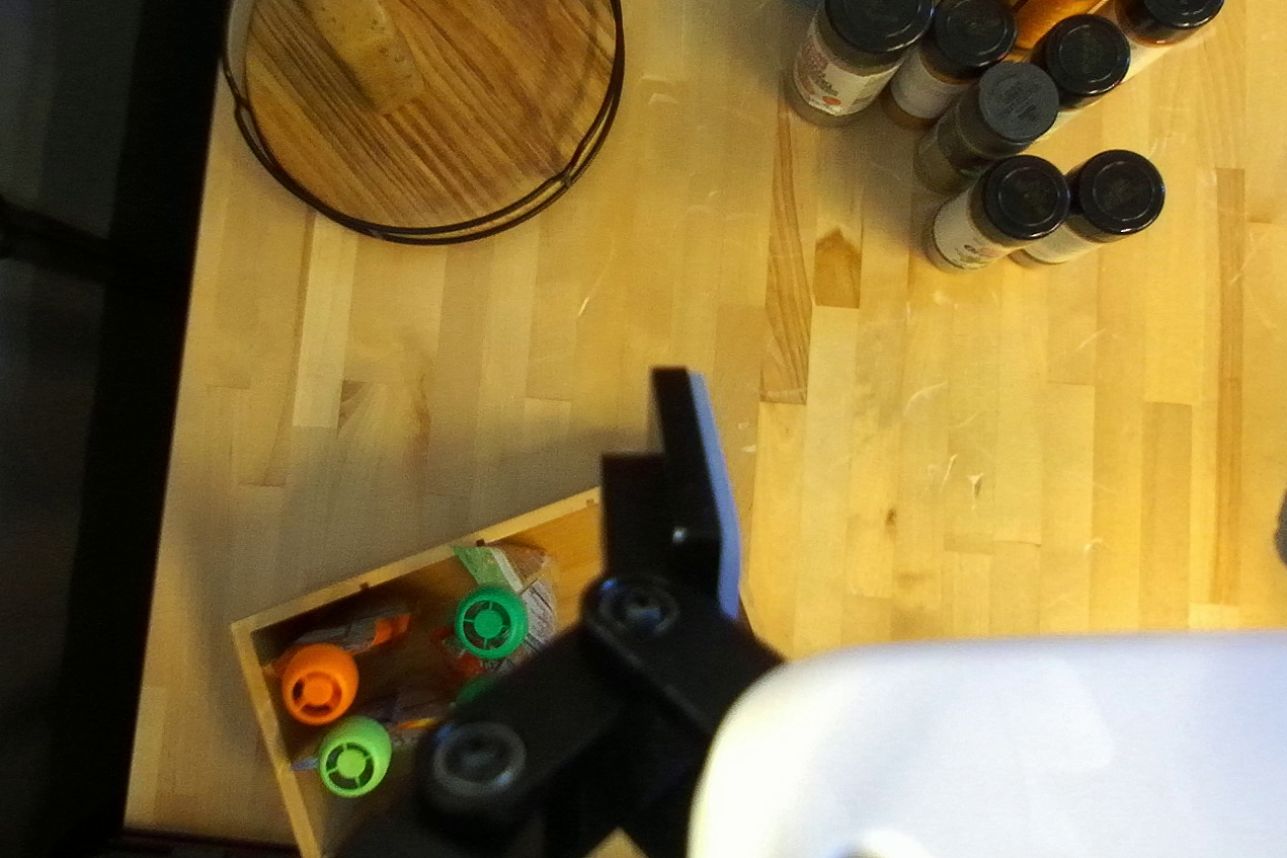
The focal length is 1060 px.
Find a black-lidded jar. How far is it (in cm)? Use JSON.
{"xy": [1001, 114], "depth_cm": 53.9}
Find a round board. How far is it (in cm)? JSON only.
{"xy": [434, 172], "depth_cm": 64.0}
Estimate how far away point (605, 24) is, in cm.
64.6
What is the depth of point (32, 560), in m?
0.78
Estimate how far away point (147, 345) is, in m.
0.90
